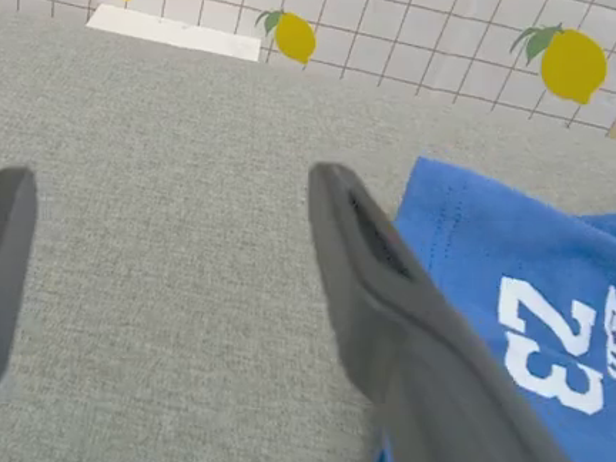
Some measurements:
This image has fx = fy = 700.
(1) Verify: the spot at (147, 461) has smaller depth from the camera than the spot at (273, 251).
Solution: yep
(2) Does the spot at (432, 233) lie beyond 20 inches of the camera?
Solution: nope
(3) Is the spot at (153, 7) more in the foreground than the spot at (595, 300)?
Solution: nope
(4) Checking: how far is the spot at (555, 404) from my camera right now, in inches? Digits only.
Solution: 8.9
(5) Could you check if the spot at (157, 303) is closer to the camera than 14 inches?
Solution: yep
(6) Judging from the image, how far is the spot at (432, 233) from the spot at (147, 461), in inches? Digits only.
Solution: 4.9
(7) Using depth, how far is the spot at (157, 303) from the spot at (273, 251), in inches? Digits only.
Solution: 2.0
